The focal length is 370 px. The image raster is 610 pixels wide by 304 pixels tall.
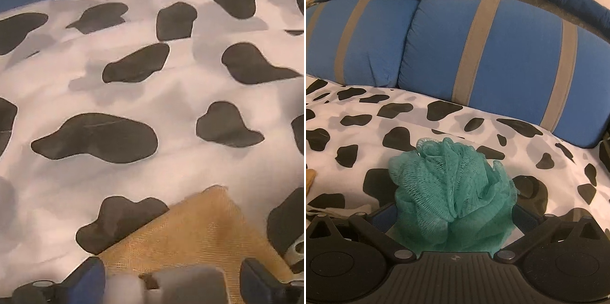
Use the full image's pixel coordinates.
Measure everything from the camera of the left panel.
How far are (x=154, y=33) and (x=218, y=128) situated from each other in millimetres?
133

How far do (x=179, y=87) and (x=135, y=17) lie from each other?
0.122 metres

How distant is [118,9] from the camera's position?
0.385m

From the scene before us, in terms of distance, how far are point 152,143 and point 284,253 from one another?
4.55 inches

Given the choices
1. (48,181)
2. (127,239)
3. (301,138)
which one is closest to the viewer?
(127,239)

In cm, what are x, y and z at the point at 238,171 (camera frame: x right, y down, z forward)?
(5.7, 1.2, 24.2)

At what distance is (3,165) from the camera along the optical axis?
0.801ft

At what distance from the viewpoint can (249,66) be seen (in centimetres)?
31.6

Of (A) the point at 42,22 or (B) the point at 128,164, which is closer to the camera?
(B) the point at 128,164

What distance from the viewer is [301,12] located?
1.281 ft

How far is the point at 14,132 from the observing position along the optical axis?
0.856 ft

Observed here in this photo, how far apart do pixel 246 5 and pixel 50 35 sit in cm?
22.5

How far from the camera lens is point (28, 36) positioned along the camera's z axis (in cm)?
37.4

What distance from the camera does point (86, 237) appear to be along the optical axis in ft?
0.697

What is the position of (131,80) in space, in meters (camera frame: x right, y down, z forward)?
(-0.017, -0.058, 0.298)

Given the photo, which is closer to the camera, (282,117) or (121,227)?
(121,227)

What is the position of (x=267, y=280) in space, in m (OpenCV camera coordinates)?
(0.039, 0.043, 0.116)

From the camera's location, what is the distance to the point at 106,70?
30.5cm

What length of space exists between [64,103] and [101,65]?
2.04 inches

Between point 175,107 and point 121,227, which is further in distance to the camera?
point 175,107

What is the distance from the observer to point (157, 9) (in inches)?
14.87

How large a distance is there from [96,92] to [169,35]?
106 mm

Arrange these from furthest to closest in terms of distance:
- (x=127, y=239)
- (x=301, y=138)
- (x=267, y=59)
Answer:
(x=267, y=59)
(x=301, y=138)
(x=127, y=239)
